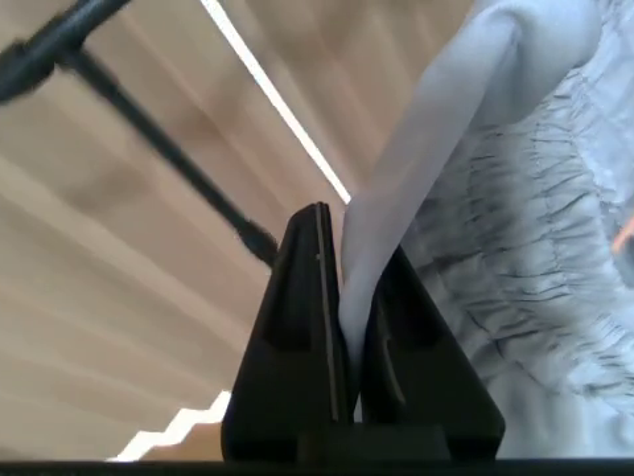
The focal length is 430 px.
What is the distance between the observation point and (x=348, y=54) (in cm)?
58.9

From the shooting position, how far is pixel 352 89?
62.5cm

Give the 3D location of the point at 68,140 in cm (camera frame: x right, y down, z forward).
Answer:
(-33.2, -13.0, 55.9)

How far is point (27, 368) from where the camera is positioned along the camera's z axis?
0.839 metres

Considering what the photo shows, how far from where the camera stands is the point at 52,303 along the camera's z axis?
29.24 inches

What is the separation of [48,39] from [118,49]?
21.3cm

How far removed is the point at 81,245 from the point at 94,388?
43.8 cm

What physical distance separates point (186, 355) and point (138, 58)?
25.21 inches

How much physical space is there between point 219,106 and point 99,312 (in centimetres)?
46.6

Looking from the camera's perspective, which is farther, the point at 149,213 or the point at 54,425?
the point at 54,425

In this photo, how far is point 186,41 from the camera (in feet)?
1.711

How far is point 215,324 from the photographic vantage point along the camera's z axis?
35.03 inches

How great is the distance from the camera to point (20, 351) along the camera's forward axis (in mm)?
798

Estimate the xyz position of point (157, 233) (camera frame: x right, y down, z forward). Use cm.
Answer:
(-26.2, -0.8, 69.8)

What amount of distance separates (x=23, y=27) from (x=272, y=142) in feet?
1.086

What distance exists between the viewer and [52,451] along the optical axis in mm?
1081

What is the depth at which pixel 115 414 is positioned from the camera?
1026 millimetres

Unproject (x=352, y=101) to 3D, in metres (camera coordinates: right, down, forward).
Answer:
(0.051, -0.203, 0.638)

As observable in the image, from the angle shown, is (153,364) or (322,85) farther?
(153,364)

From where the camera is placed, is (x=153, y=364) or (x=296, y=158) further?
(x=153, y=364)

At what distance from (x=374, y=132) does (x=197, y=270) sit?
1.296 ft
